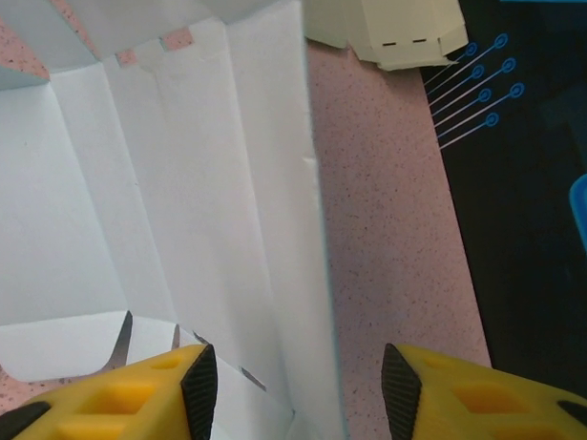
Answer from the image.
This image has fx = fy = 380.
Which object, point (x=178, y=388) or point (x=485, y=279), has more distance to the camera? point (x=485, y=279)
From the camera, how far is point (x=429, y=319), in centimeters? roughly 45.0 centimetres
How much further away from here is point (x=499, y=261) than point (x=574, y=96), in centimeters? roughly 6.3 centimetres
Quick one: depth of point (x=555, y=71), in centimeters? roughly 43.2 centimetres
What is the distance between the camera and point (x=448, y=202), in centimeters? roughly 53.1 centimetres
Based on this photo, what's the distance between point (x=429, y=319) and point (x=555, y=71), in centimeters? roughly 32.6 centimetres
